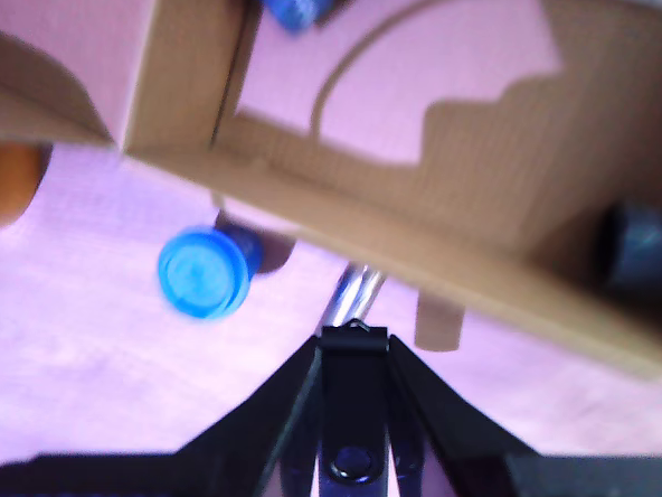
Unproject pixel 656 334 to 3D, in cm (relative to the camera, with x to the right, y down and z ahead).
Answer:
(11.7, 3.1, 18.1)

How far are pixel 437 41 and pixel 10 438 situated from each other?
0.302m

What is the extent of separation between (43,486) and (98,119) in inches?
5.52

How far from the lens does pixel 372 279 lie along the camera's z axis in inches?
8.56

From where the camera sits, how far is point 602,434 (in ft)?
0.747

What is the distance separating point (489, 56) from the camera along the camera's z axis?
0.651 feet

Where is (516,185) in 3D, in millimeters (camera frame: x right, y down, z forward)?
(76, -26, 208)

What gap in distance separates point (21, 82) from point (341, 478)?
166 mm

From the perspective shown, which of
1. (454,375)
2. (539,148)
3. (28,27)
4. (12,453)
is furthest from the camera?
(12,453)

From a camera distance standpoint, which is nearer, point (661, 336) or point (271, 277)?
point (661, 336)

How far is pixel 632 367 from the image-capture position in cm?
15.0

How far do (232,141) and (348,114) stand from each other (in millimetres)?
53

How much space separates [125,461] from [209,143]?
0.603 feet

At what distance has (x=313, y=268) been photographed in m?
0.235

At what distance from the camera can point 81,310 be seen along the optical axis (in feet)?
0.861

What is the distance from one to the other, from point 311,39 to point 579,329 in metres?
0.149

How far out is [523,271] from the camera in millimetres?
204

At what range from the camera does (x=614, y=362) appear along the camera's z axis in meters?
0.151

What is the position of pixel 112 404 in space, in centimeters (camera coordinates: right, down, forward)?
(-11.4, 8.2, 27.1)

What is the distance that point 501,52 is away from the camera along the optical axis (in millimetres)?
197

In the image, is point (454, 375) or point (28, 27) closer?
point (28, 27)

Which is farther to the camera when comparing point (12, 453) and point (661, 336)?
point (12, 453)

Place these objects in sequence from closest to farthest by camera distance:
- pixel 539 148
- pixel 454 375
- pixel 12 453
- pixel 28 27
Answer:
pixel 28 27, pixel 539 148, pixel 454 375, pixel 12 453
